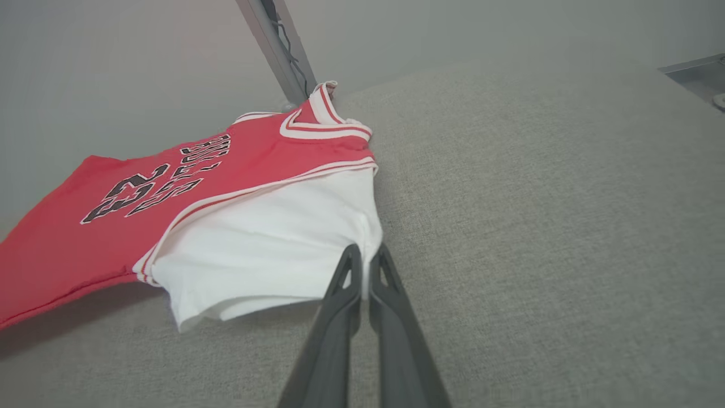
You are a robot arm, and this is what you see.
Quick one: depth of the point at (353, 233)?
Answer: Roughly 0.129 m from the viewpoint.
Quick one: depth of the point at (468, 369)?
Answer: Roughly 0.127 m from the viewpoint.
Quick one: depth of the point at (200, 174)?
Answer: Roughly 0.241 m from the viewpoint.
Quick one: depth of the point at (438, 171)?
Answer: Roughly 0.203 m from the viewpoint.
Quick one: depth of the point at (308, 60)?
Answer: Roughly 0.530 m from the viewpoint.
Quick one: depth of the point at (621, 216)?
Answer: Roughly 0.152 m from the viewpoint.
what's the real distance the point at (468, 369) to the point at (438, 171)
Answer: I'd say 0.125 m.
